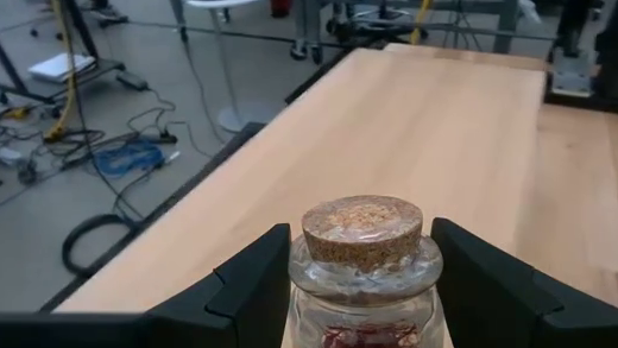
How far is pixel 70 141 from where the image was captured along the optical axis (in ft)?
7.164

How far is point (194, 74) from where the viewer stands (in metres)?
2.799

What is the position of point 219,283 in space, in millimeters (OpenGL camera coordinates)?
(-16, -20, -70)

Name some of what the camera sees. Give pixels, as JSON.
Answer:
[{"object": "small clear glass jar", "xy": [364, 302]}]

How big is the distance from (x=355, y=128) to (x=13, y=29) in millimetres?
4206

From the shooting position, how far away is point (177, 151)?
199.7cm

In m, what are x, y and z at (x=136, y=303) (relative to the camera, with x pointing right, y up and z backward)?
(-0.086, -0.065, -0.195)

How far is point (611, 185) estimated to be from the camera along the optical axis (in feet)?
1.406

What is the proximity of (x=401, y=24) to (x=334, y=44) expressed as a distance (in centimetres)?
55.5

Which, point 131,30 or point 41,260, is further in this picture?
point 131,30

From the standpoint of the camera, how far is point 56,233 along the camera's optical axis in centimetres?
161.6

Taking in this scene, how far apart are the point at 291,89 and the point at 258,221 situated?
7.521ft

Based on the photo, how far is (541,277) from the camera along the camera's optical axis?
68mm

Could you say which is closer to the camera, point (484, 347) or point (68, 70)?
point (484, 347)

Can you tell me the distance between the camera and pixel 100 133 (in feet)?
7.295

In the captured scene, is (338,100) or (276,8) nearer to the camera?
(338,100)

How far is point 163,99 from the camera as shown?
2504 mm

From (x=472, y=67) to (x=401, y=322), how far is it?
356mm
